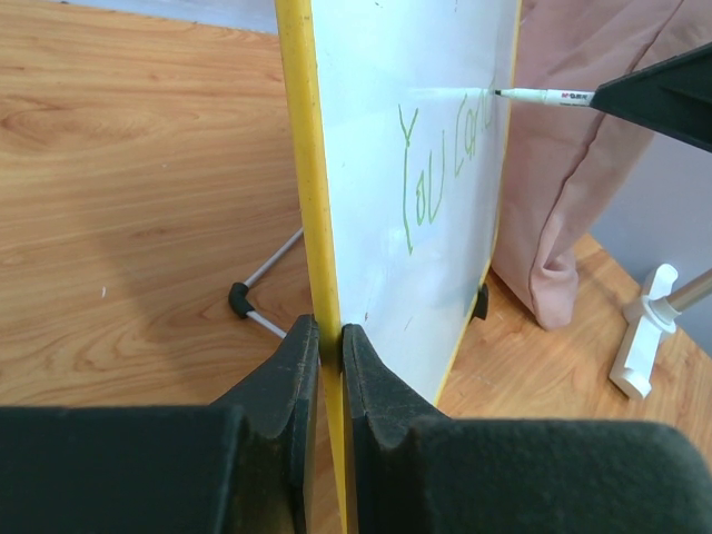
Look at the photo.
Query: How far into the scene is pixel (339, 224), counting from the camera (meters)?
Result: 0.129 m.
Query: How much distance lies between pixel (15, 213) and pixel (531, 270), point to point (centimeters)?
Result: 39.8 cm.
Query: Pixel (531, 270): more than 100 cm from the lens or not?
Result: No.
